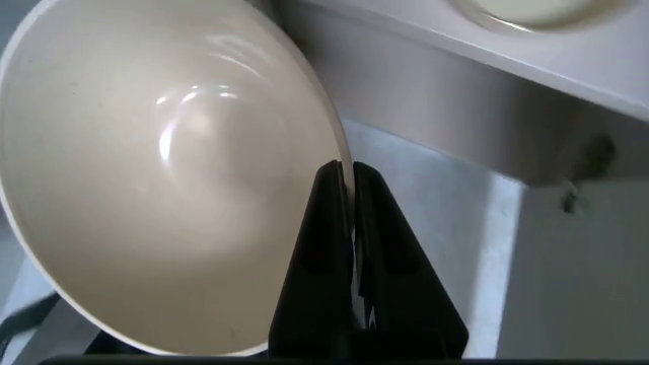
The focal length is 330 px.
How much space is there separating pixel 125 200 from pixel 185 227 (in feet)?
0.113

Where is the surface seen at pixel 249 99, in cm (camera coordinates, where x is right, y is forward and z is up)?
(-3.8, 17.4, 4.3)

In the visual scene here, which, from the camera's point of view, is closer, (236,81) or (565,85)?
(236,81)

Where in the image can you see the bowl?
[172, 173]

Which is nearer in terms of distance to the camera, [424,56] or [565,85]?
[565,85]

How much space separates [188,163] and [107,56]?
0.064 m

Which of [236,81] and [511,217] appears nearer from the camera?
[236,81]

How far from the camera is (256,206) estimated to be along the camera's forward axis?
0.187 metres

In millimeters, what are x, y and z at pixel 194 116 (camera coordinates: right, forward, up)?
(-72, 184, 36)

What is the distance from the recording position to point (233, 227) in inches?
7.44

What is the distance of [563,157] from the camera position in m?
0.452

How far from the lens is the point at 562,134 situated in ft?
1.578

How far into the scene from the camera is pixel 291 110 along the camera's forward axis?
0.162 meters

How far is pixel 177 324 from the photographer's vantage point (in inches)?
6.19

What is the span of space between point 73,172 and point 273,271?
11.1 centimetres

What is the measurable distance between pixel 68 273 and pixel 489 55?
28.7 centimetres

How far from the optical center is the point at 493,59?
24.1 centimetres

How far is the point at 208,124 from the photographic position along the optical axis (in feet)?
0.605
